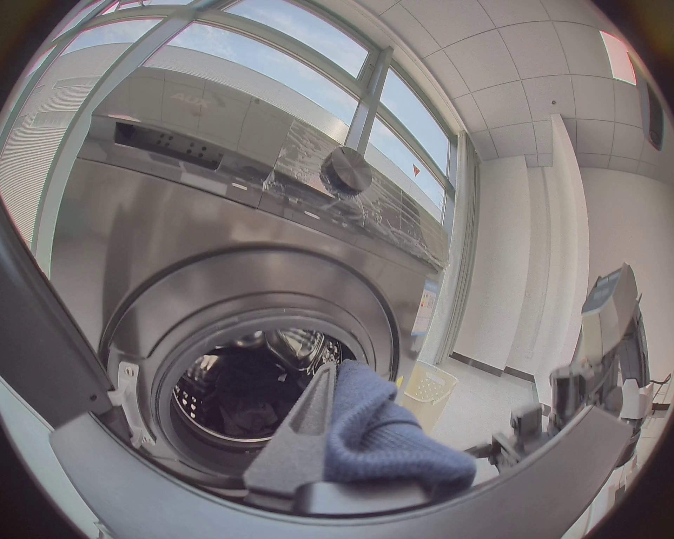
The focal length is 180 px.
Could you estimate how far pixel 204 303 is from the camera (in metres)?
0.147

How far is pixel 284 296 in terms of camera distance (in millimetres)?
190

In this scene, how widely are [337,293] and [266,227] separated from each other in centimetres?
11.5

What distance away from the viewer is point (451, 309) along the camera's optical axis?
1674 millimetres

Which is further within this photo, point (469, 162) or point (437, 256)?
point (469, 162)

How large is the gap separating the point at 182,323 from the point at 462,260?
2136 millimetres

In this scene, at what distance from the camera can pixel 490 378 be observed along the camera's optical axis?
4.653 ft

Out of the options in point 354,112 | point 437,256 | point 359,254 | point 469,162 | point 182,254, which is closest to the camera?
point 182,254

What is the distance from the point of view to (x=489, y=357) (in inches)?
64.28

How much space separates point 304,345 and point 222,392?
0.278m

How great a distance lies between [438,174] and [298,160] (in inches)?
83.72

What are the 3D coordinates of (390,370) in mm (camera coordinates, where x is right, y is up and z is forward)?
(104, -194, 311)

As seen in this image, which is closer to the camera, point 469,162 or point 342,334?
point 342,334

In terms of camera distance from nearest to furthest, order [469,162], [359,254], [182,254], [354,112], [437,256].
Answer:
[182,254], [359,254], [437,256], [354,112], [469,162]

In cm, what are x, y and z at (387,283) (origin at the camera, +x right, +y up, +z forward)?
(7.5, -2.2, 26.3)

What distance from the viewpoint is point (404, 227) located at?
0.259 m

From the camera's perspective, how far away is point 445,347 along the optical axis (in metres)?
1.737

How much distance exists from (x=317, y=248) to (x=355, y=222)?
56 millimetres

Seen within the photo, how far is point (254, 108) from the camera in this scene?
5.40 inches

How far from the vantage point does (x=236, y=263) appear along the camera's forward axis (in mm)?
157

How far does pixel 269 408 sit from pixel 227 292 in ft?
1.110

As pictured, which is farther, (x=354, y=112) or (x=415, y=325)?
(x=354, y=112)

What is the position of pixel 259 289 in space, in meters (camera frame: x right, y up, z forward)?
(-0.078, -0.021, 0.175)
